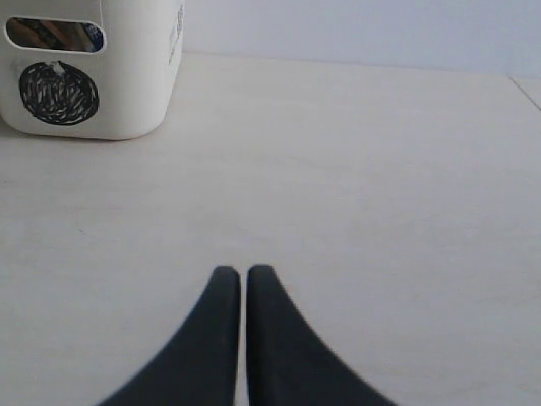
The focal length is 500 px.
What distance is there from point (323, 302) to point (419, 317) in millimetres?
63

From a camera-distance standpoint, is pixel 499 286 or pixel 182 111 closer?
pixel 499 286

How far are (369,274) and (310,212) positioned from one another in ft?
0.244

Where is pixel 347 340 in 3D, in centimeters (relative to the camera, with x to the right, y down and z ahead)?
(4.8, 8.6, 32.5)

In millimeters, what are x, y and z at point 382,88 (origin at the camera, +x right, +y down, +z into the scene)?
(138, -141, 614)

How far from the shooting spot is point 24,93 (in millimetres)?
424

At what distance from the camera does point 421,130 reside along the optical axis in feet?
1.771

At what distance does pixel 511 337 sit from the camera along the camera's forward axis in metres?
0.340

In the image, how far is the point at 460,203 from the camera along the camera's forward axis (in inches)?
17.55

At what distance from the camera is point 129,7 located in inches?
14.89

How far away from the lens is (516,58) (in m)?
0.655

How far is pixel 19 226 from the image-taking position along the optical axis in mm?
372

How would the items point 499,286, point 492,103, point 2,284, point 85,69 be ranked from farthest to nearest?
point 492,103, point 85,69, point 499,286, point 2,284

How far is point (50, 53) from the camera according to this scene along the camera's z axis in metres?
0.399

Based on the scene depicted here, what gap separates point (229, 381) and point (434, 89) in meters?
0.612

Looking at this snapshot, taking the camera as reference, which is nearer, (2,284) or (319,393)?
(319,393)

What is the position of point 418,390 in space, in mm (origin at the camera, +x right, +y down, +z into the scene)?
(85, 107, 304)

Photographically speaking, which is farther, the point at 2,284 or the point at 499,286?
the point at 499,286

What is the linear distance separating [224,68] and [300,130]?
0.538 feet

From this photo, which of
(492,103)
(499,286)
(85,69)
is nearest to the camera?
(499,286)

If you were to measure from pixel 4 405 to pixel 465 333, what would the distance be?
27.6 cm

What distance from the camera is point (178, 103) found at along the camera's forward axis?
53.9cm
